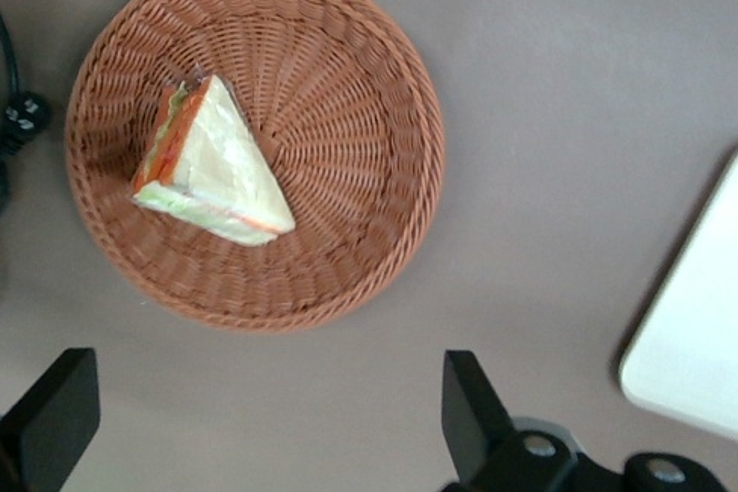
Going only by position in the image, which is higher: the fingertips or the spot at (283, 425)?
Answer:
The fingertips
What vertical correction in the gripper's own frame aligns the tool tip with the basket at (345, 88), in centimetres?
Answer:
Up by 6 centimetres
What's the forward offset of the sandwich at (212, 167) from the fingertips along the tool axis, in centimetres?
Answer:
25 centimetres
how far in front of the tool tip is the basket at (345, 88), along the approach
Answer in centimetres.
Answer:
33 centimetres
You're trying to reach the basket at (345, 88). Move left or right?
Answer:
Right
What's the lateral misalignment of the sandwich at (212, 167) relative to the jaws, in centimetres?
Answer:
Left by 6 centimetres
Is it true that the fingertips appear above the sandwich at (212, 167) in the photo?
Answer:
No
